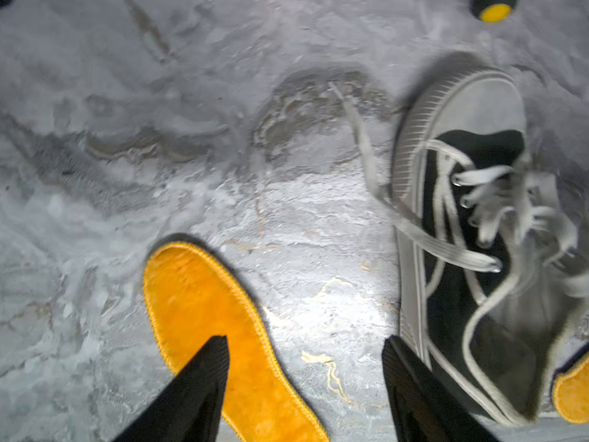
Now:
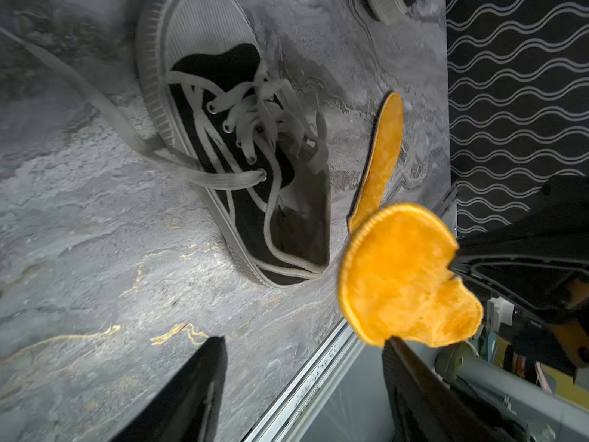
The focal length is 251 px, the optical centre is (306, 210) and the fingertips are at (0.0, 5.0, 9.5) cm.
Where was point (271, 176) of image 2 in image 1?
[507, 271]
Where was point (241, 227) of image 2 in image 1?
[436, 305]
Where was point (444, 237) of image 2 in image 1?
out of view
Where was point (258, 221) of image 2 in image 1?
[464, 311]
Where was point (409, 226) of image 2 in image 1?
out of view
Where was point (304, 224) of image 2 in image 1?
[502, 344]
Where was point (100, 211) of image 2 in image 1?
[324, 226]
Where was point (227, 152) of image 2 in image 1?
[457, 224]
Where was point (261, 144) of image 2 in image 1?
[504, 232]
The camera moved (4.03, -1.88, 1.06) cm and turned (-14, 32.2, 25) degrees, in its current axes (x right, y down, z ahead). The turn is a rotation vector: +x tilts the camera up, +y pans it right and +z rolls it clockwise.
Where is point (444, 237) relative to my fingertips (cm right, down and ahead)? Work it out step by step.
Same point in image 1: out of view, so can't triangulate
Depth ≈ 17.2 cm
Right of the camera = (x − centre x) × depth / focal length = (444 − 306) × 17.2 / 251 = 9.5 cm
Down from the camera = (y − centre y) × depth / focal length = (237 − 210) × 17.2 / 251 = 1.9 cm
From the fingertips = (right, down, depth) − fingertips = (9.5, 1.9, 17.2) − (0.0, 5.0, 9.5) = (9.5, -3.1, 7.7) cm
Between the fingers? no
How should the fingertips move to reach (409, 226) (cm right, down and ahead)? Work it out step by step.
Same point in image 1: out of view, so can't triangulate
Depth ≈ 16.4 cm
Right of the camera = (x − centre x) × depth / focal length = (409 − 306) × 16.4 / 251 = 6.7 cm
Down from the camera = (y − centre y) × depth / focal length = (226 − 210) × 16.4 / 251 = 1.0 cm
From the fingertips = (right, down, depth) − fingertips = (6.7, 1.0, 16.4) − (0.0, 5.0, 9.5) = (6.7, -4.0, 6.9) cm
Between the fingers? no
